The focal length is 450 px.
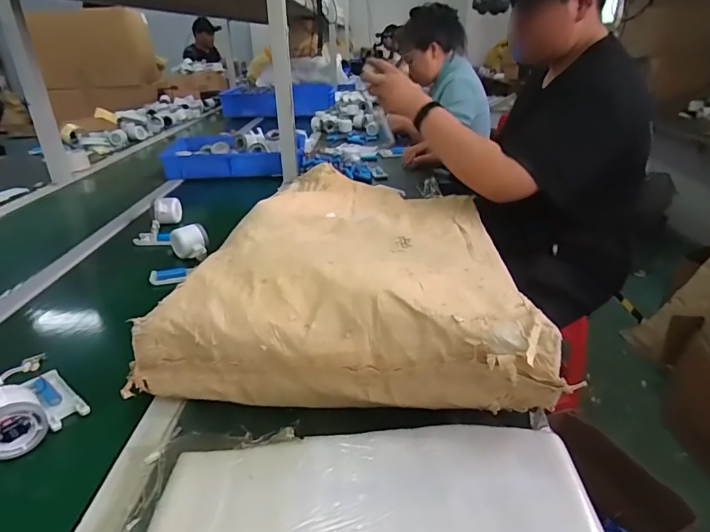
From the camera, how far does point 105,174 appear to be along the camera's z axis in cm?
156.8

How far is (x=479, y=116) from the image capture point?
5.542ft

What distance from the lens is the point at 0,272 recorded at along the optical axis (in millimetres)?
1081

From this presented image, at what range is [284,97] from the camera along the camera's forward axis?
119.1 centimetres

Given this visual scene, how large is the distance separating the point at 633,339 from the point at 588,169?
2.963ft

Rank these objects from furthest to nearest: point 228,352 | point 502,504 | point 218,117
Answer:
point 218,117 → point 228,352 → point 502,504

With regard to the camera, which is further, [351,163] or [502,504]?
[351,163]

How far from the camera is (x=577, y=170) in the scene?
116.1cm

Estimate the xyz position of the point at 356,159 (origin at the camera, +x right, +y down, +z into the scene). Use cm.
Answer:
(0.4, -32.3, 137.3)

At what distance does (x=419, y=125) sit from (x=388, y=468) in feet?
2.583

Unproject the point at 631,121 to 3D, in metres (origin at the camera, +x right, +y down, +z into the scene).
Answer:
(0.599, -0.312, 0.978)

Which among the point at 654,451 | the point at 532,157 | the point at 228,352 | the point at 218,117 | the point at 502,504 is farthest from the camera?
the point at 218,117

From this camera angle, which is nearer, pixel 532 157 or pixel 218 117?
pixel 532 157

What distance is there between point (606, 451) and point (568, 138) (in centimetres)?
75.8

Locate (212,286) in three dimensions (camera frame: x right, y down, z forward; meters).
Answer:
(-0.162, 0.023, 0.512)

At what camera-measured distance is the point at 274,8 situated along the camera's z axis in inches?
42.94

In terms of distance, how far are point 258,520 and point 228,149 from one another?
3.903 ft

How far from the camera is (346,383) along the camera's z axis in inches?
18.29

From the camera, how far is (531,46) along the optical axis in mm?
1079

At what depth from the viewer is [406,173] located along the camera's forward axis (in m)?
1.331

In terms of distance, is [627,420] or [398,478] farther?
[627,420]

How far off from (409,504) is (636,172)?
1000mm

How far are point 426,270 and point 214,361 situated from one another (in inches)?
10.28
